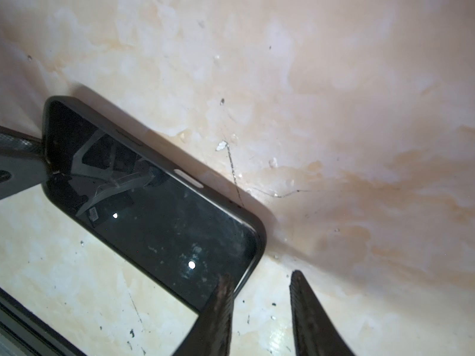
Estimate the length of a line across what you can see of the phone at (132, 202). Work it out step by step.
True span ≈ 15.1 cm
Edge pixels: (43, 150), (251, 272)
Span in the image = sqrt((251 - 43)^2 + (272 - 150)^2) = 241 px
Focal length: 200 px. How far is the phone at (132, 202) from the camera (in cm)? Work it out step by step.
Distance = focal length * true span / span in the image = 200 * 15.1 / 241 = 12.5 cm
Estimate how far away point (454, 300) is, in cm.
9.1
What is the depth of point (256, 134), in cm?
10.0
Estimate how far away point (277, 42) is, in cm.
8.9
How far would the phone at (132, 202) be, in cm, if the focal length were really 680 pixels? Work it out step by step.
Distance = focal length * true span / span in the image = 680 * 15.1 / 241 = 42.6 cm
